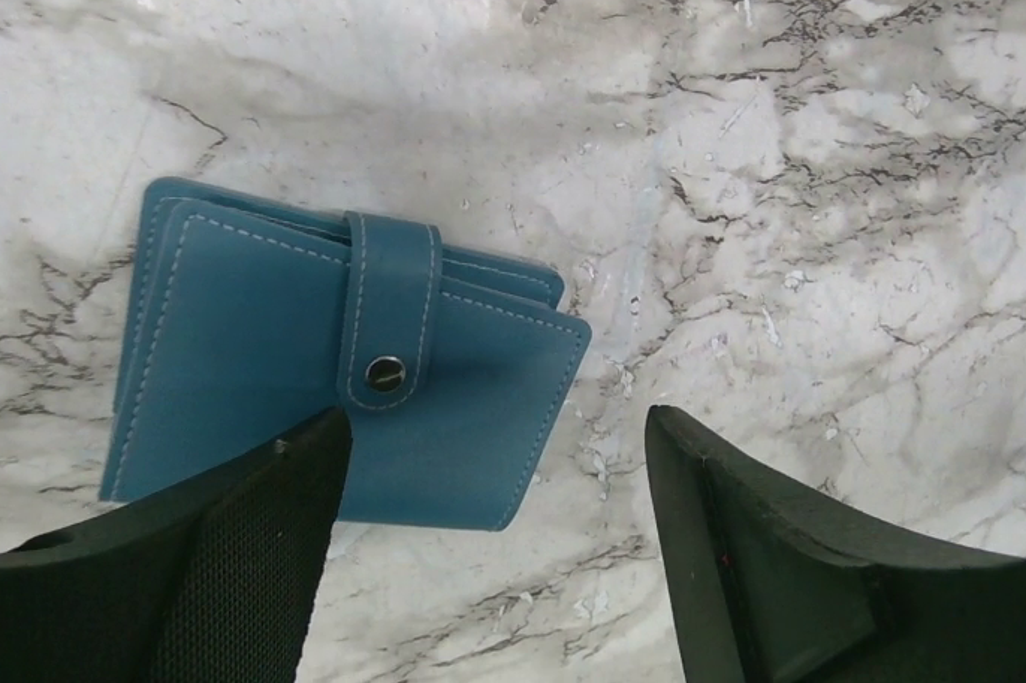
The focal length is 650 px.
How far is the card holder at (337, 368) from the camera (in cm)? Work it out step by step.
Real size ~ 10.5 cm
Edges: (125, 337), (561, 402)
Size in the image = sqrt((561 - 125)**2 + (402 - 337)**2) = 441 px
Distance = focal length * real size / size in the image = 650 * 10.5 / 441 = 15.5 cm
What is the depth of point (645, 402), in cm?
21.4
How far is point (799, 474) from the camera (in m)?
0.26
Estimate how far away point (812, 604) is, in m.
0.07
